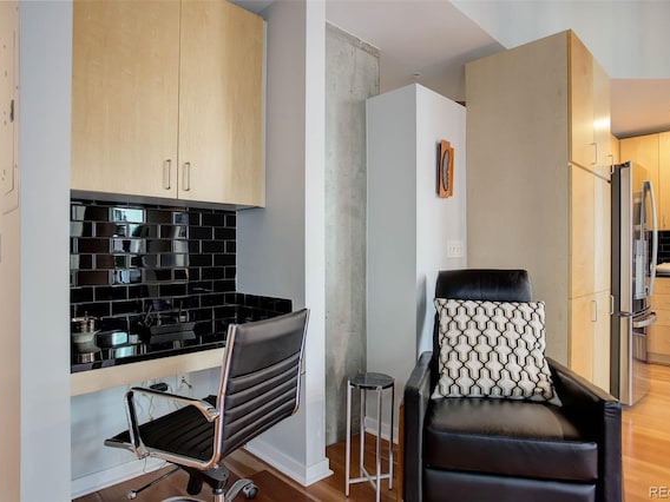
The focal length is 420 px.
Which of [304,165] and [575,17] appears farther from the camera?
[575,17]

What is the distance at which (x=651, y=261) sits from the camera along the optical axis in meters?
3.24

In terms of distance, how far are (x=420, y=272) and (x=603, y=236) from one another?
1483 millimetres

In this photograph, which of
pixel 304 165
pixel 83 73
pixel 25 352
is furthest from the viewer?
pixel 304 165

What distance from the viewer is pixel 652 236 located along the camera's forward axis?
10.6 ft

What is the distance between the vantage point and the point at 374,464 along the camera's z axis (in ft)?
7.46

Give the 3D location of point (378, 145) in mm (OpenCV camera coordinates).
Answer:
(279, -679, 2678)

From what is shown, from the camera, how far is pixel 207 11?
6.78 feet

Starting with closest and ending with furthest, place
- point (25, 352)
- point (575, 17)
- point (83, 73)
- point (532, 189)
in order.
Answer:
point (25, 352) → point (83, 73) → point (532, 189) → point (575, 17)

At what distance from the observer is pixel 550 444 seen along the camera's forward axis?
151 cm

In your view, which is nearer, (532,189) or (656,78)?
(532,189)

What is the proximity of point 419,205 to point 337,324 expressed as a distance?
89 cm

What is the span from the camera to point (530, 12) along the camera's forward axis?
9.70 feet

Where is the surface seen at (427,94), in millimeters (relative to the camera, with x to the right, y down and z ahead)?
(570, -959, 2544)

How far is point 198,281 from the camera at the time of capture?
2.43 m

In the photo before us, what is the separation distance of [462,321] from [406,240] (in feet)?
2.11

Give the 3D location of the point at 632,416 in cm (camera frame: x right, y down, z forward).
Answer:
(210, 117, 287)

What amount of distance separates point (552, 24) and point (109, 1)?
118 inches

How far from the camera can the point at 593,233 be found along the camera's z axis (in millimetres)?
2731

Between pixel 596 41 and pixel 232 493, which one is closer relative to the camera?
pixel 232 493

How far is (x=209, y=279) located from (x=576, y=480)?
2012 millimetres

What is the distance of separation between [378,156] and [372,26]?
0.80m

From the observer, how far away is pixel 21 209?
4.27 feet
